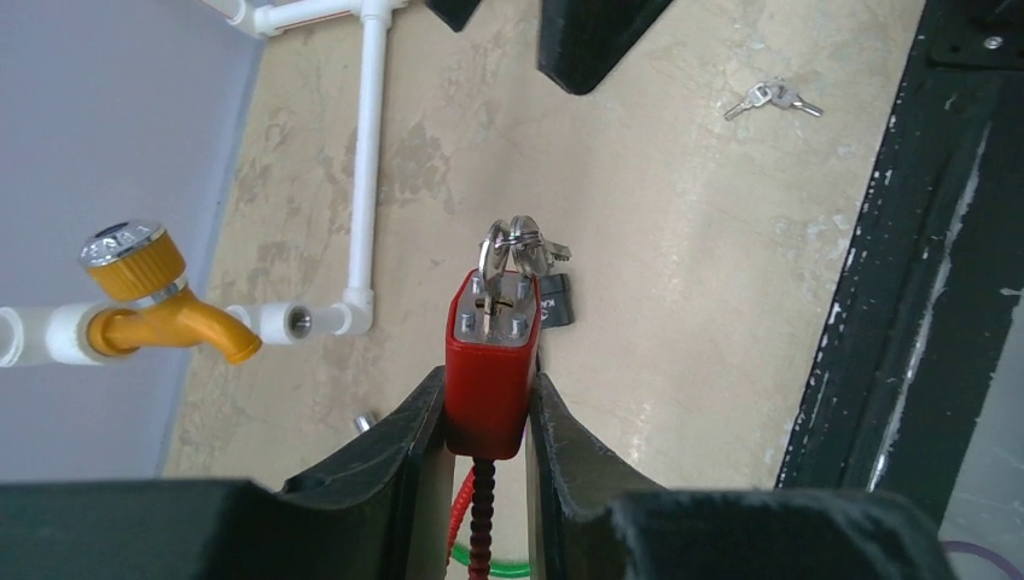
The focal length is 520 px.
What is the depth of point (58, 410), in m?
0.598
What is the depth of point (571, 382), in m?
0.497
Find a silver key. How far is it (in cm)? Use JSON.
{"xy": [758, 96], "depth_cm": 44.5}
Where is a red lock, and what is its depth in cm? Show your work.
Pixel: (488, 341)
Edges: (480, 457), (495, 303)
Apparent size = √((495 − 480)² + (457 − 303)²) = 155 px
Physical size ≈ 3.2 cm
Depth = focal length × physical size ÷ apparent size = 520 × 3.2 ÷ 155 = 10.7 cm
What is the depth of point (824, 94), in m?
0.430
